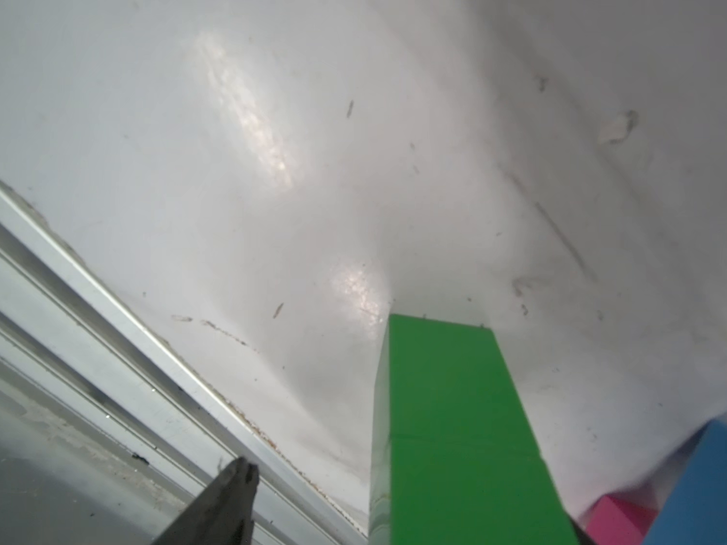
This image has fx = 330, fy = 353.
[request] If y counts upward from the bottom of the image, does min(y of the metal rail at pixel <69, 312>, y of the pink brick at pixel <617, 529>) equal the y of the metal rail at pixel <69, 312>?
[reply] no
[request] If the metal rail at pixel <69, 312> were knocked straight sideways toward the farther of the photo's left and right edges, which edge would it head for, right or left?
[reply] right
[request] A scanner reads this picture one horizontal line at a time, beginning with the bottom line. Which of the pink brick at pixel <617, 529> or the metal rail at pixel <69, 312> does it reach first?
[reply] the pink brick
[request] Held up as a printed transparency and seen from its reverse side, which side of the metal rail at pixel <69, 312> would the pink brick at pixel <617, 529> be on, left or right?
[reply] left
